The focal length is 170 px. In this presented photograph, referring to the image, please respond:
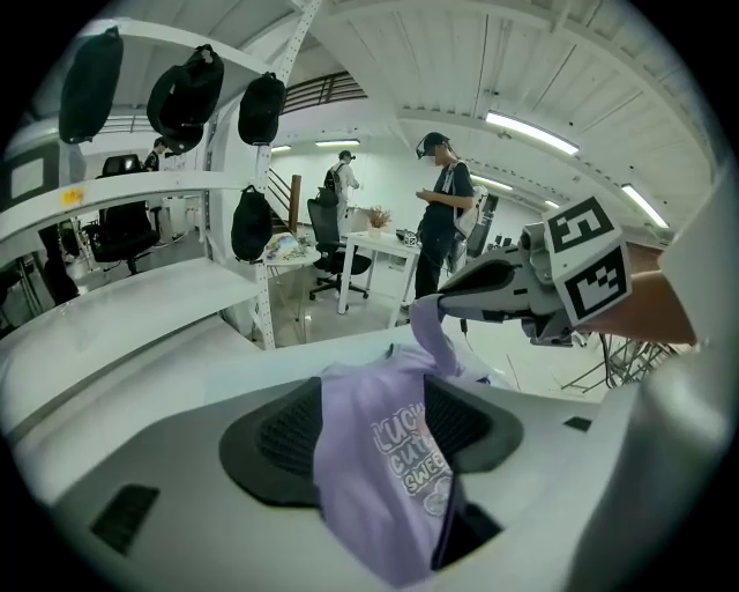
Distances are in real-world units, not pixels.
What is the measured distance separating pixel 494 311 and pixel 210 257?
4.284ft

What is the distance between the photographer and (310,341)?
4.129 feet

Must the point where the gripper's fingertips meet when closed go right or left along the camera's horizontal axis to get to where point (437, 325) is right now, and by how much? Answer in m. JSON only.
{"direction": "right", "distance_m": 0.071}

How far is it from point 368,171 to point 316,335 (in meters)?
4.013

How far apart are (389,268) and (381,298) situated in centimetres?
129.4

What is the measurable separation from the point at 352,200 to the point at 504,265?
4.500 m

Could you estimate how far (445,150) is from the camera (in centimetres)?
103.0

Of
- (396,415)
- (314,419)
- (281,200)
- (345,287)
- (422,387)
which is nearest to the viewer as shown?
(314,419)

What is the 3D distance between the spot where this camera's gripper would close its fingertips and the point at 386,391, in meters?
0.235

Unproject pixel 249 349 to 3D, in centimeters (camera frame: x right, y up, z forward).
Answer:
(-68.2, -31.2, 84.7)

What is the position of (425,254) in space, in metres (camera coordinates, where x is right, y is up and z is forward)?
(0.455, 0.329, 1.375)

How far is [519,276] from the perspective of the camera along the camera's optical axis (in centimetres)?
14.5

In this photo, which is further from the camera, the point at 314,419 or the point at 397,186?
the point at 397,186

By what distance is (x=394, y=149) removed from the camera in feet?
10.706

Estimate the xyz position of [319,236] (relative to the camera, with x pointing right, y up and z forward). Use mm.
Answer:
(-498, 572, 1616)

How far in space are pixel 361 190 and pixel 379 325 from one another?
3610 millimetres

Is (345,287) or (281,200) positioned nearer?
(345,287)

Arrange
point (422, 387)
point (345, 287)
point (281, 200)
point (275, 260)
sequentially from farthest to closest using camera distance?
point (281, 200), point (345, 287), point (275, 260), point (422, 387)

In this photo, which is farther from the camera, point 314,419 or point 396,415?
point 396,415

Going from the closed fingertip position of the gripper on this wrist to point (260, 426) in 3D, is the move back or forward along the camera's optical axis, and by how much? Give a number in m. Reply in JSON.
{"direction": "back", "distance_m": 0.069}

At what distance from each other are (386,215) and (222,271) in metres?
1.216

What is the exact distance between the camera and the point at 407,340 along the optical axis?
1.504 ft

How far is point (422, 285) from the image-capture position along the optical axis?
1.473 m

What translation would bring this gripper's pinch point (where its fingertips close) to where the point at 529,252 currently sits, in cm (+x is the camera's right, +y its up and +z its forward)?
(15.3, 9.6, 2.7)

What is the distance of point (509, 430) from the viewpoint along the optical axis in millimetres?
36

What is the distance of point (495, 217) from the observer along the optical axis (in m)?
4.442

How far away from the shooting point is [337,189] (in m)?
2.602
